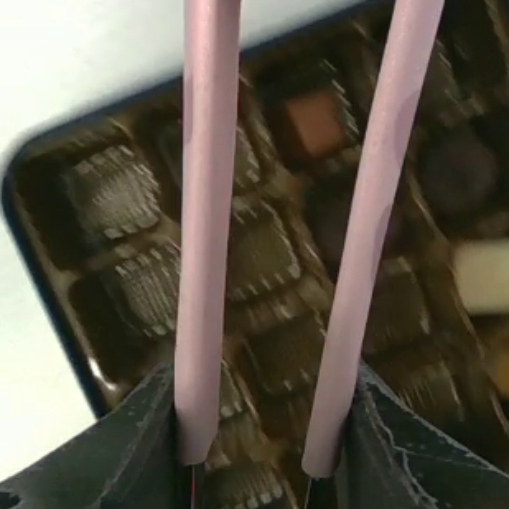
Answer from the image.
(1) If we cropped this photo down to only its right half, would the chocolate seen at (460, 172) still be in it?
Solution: yes
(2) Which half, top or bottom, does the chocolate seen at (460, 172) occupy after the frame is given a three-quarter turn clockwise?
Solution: top
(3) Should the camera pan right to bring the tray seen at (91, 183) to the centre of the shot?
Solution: no
